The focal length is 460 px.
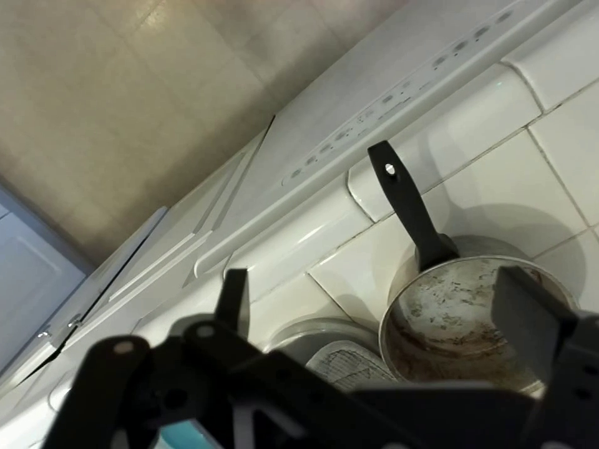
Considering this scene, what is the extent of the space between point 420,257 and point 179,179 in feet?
3.838

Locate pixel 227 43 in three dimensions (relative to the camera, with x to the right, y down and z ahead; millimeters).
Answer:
(-195, -489, 1235)

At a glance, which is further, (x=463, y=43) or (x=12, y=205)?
(x=12, y=205)

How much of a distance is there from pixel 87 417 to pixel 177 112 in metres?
1.334

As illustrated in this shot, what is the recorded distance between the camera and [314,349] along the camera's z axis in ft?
1.428

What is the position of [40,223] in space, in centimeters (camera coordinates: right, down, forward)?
(-85.2, -0.3, 148.5)

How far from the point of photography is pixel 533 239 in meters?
0.399

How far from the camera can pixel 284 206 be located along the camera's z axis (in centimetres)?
46.0

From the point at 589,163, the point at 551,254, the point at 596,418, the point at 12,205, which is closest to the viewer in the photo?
the point at 596,418

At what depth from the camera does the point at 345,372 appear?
42.3 cm

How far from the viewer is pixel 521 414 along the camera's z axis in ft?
0.288

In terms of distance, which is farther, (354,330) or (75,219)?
(75,219)

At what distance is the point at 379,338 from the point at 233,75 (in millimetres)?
1046

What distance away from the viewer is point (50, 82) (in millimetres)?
1322

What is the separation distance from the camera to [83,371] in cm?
9.8

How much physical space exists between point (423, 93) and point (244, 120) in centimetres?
96.3

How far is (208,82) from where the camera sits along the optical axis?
1.284 metres

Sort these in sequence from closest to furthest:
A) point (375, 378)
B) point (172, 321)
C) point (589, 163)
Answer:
point (589, 163)
point (375, 378)
point (172, 321)

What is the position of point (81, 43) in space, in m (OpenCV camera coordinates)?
(-0.608, -0.504, 1.267)

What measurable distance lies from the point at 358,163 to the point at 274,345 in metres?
0.201

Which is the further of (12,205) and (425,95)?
(12,205)

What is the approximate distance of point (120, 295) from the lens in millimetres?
783

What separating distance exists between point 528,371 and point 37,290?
1323 mm
